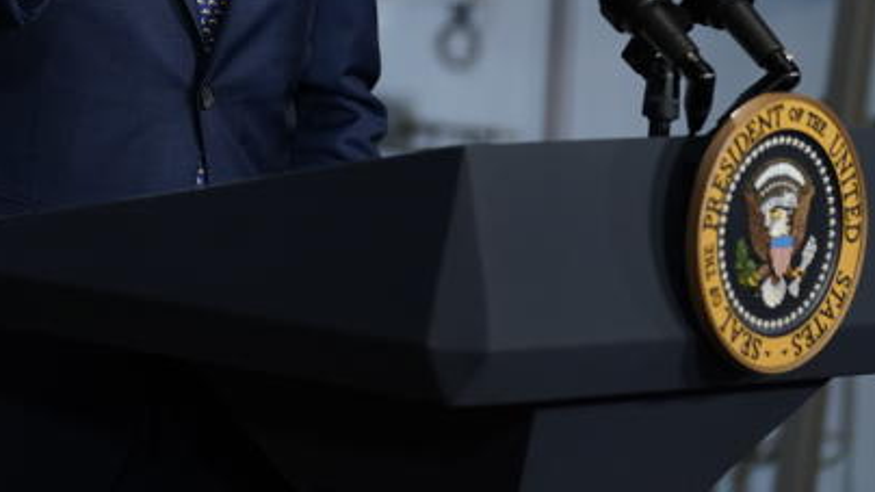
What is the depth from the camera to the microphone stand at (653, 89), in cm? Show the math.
Edge pixels: (634, 37), (670, 136)
Physical span across the line of sight ≈ 6.8 cm
Span in the image = √((670 − 634)² + (136 − 37)²) = 105 px
Focal length ≈ 5640 px
Distance = focal length × physical span / span in the image = 5640 × 6.8 / 105 = 365.3 cm
